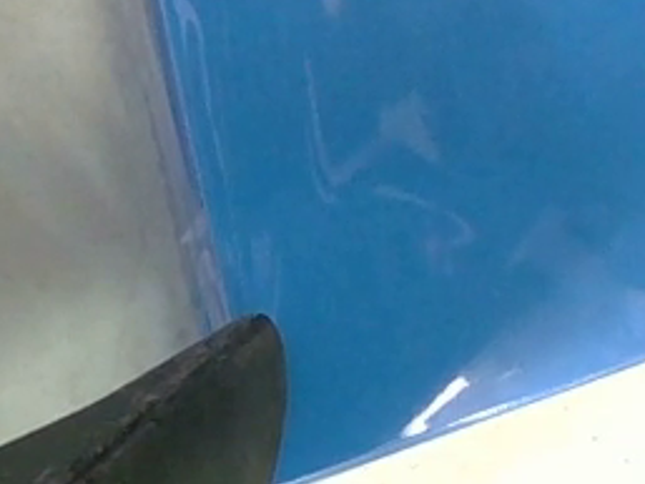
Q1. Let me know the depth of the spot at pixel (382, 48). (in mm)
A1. 170

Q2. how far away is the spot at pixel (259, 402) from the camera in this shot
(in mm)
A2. 149

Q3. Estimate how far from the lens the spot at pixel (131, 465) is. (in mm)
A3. 107

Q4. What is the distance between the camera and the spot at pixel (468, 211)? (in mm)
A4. 178

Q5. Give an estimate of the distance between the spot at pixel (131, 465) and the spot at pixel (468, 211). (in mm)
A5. 86

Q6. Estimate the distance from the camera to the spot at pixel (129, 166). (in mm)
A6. 165

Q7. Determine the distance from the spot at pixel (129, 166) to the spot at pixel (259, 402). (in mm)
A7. 40

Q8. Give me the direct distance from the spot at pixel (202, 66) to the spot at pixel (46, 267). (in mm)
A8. 36

